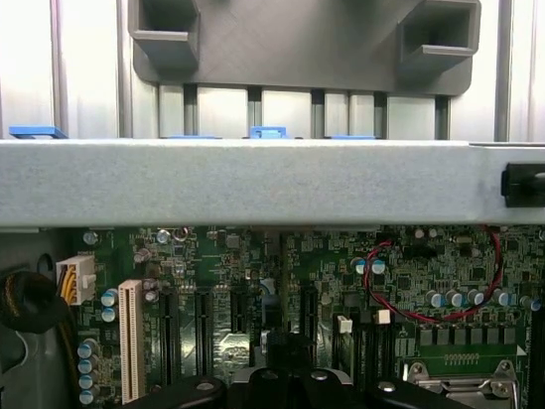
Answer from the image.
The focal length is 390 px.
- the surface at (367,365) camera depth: 0.231 metres
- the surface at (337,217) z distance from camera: 0.077 metres
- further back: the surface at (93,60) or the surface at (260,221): The surface at (93,60)
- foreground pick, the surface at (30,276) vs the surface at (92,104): The surface at (30,276)
